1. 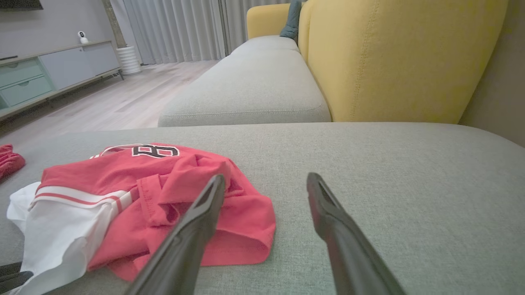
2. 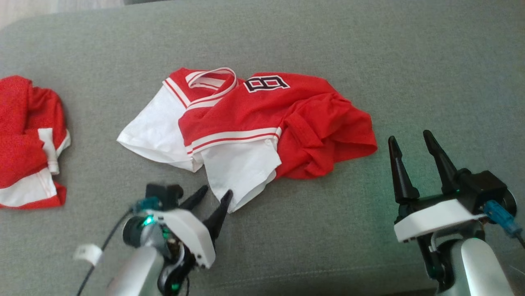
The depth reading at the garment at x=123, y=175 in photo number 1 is 23.6 cm.
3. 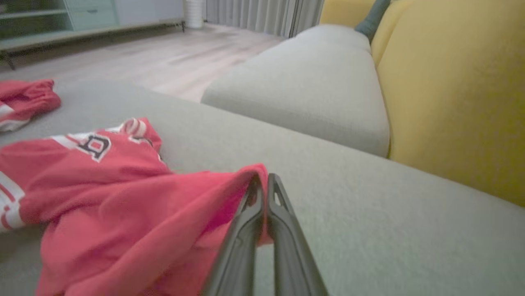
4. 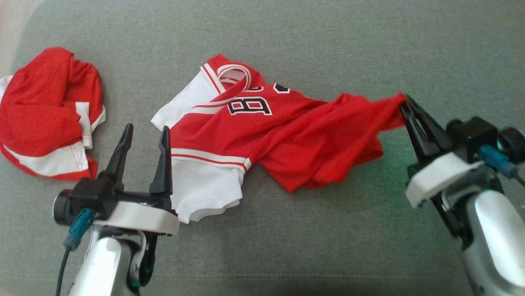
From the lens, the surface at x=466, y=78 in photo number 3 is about 34.3 cm away.
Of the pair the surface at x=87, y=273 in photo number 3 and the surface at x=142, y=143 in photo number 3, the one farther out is the surface at x=142, y=143 in photo number 3.
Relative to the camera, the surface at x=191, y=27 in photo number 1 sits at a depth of 325.7 cm.
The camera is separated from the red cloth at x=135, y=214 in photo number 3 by 14.7 cm.
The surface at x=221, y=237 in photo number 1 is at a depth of 19.4 cm.
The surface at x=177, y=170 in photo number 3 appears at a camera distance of 25.9 cm.
